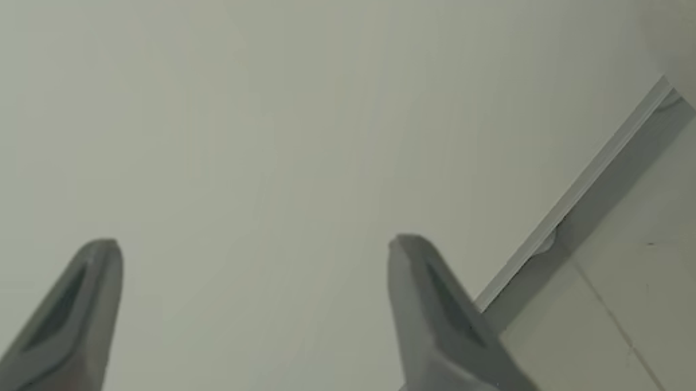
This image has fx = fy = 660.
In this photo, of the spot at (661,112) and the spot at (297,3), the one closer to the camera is the spot at (297,3).
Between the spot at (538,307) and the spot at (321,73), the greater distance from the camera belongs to the spot at (538,307).
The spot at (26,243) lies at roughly 75.4 centimeters from the camera.
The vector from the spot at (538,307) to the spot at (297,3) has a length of 50.2 centimeters.
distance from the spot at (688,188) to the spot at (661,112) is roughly 13.2 centimeters
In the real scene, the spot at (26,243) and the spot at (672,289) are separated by 72.2 centimeters, point to point.
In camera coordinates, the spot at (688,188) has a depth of 77.8 centimeters.
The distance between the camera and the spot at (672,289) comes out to 73.3 centimeters.
